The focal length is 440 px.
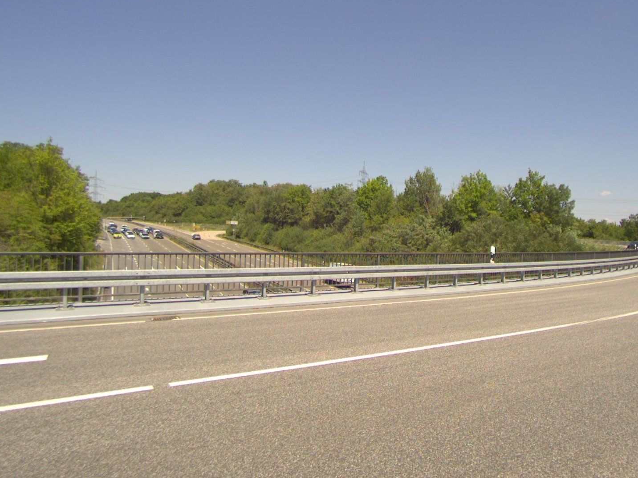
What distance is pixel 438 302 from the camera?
398 inches

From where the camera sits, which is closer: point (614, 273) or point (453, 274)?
point (453, 274)

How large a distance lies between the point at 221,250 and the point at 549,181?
53951 mm

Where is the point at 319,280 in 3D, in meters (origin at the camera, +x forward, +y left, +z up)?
(11.68, -0.04, -1.06)

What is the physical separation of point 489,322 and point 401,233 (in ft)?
216

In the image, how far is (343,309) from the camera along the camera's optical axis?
8.83 metres

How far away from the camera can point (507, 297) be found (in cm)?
1114

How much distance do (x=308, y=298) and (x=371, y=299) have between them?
147 centimetres

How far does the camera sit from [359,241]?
7832 centimetres

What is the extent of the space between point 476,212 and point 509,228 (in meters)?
12.9

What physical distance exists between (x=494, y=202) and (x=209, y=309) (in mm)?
66710

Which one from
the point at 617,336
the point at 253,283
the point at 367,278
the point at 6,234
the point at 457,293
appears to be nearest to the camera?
the point at 617,336

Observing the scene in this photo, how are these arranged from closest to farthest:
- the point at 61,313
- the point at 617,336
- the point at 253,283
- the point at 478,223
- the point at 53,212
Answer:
the point at 617,336, the point at 61,313, the point at 253,283, the point at 53,212, the point at 478,223

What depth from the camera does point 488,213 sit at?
190 ft

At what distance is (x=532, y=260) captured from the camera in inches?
654

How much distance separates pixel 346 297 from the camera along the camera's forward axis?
10628mm

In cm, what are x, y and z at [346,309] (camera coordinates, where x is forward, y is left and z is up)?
(878, -56, -136)

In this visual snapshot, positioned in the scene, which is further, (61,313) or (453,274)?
(453,274)

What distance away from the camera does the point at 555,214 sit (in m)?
52.1

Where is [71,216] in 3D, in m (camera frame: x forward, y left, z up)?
(33.51, 18.46, 1.59)

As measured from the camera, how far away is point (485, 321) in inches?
307

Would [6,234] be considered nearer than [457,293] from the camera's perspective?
No

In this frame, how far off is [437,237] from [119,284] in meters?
57.2
